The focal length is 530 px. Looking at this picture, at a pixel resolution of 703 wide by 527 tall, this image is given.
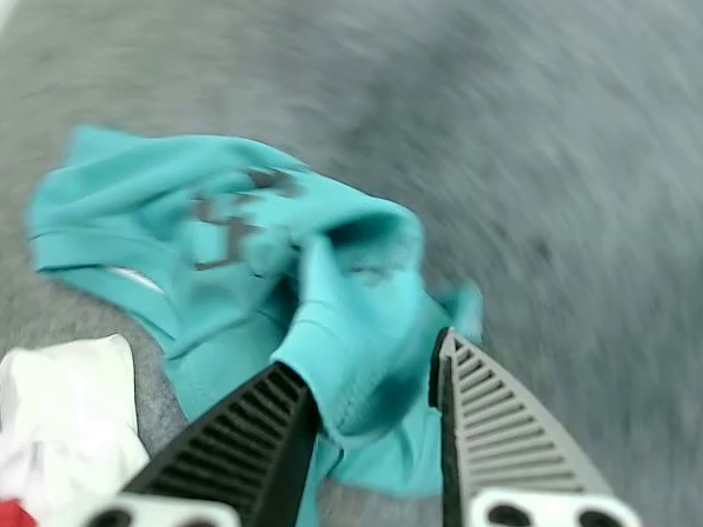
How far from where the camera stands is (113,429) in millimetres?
288

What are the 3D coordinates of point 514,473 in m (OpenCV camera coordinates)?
(0.025, 0.033, 0.084)

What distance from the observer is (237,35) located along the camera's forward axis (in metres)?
0.298

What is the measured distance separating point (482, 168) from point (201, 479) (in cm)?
20.7

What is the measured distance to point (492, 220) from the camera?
0.252 m

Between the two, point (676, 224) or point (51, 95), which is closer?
point (676, 224)

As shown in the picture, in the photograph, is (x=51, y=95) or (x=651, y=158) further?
(x=51, y=95)

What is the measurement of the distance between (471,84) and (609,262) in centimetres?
10.6

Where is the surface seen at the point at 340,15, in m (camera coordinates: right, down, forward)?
(-0.006, -0.130, 0.284)

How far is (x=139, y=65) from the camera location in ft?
1.024

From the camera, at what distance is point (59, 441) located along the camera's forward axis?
0.286 m

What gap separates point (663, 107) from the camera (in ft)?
0.784

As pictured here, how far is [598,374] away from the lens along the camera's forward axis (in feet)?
0.768

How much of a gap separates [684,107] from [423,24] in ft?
0.416

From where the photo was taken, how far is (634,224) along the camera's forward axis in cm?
23.7

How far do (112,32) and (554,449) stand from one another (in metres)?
0.338

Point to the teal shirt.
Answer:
[209, 224]
